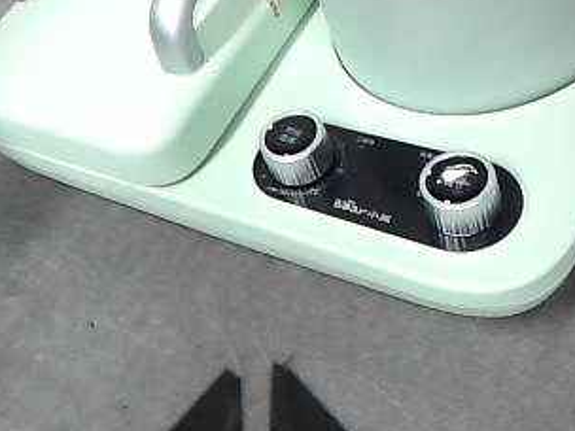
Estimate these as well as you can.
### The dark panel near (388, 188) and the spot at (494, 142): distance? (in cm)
5.3

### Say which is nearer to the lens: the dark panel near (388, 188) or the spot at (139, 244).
dark panel near (388, 188)

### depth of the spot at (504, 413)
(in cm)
38.1

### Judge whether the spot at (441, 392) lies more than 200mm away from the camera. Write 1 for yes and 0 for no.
1

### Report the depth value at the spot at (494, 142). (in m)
0.398

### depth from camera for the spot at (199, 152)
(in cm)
43.5

